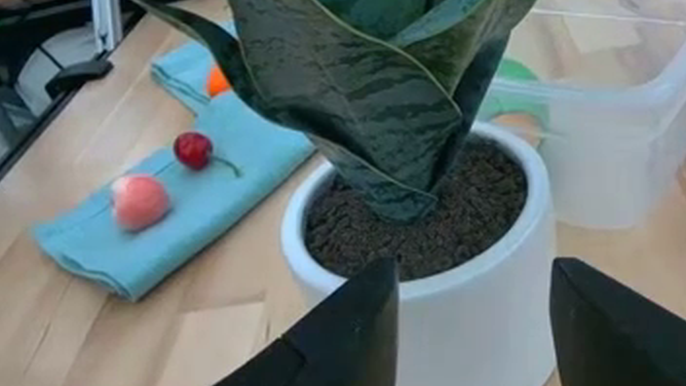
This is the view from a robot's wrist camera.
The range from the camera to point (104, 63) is 63.3 cm.
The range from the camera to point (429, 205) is 21.8 cm.
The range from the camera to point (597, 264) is 26.6 cm.
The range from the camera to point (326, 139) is 18.2 cm.
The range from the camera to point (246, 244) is 35.4 cm.
